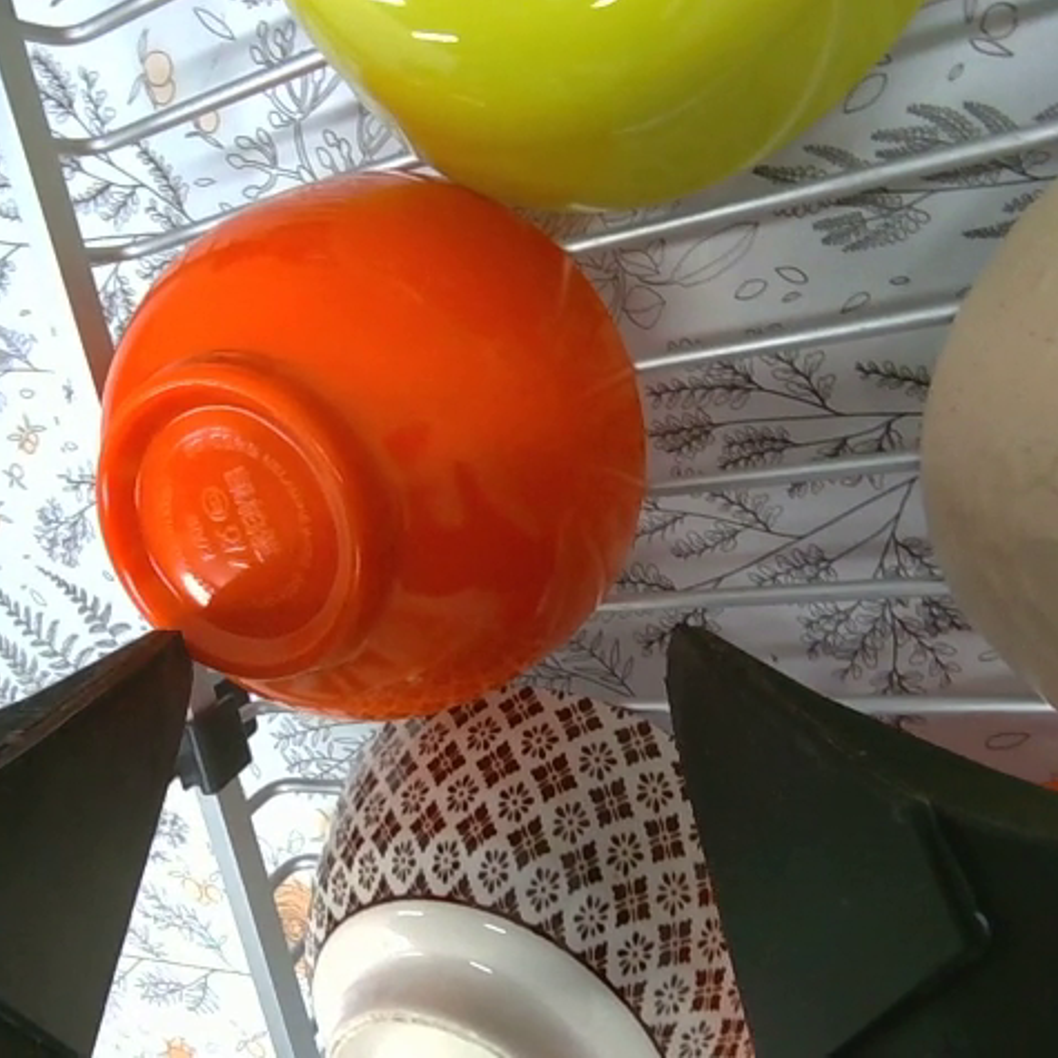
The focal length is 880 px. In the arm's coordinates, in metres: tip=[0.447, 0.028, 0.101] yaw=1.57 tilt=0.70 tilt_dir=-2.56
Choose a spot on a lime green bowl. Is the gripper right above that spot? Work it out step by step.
Lime green bowl: pixel (551, 99)
Going straight down, the gripper lands at: (427, 645)
Gap right in the picture ≈ 0.019 m
Gap up in the picture ≈ 0.084 m
Picture right, in the arm's axes = (cos(yaw), sin(yaw)) = (cos(1.57), sin(1.57)) = (0.001, 1.000)
Picture up, in the arm's axes = (-sin(yaw), cos(yaw)) = (-1.000, 0.001)
Move = gap right * picture right + gap up * picture up = 0.019 * (0.001, 1.000) + 0.084 * (-1.000, 0.001) = (-0.084, 0.019) m
Target = tip + move = (0.447, 0.028) + (-0.084, 0.019) = (0.363, 0.047) m
Distance to move = sqrt((-0.084)^2 + 0.019^2) = 0.086 m
Lined up (within 0.02 m)? 0.086 >= 0.02, so no
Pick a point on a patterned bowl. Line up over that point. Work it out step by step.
Patterned bowl: pixel (515, 907)
Going straight down, the gripper lands at: (427, 645)
Gap right in the picture ≈ 0.019 m
Gap up in the picture ≈ -0.045 m
Picture right, in the arm's axes = (cos(yaw), sin(yaw)) = (cos(1.57), sin(1.57)) = (0.001, 1.000)
Picture up, in the arm's axes = (-sin(yaw), cos(yaw)) = (-1.000, 0.001)
Move = gap right * picture right + gap up * picture up = 0.019 * (0.001, 1.000) + (-0.045) * (-1.000, 0.001) = (0.045, 0.019) m
Target = tip + move = (0.447, 0.028) + (0.045, 0.019) = (0.492, 0.047) m
Distance to move = sqrt(0.045^2 + 0.019^2) = 0.049 m
Lined up to begin with (within 0.02 m)? 0.049 >= 0.02, so no
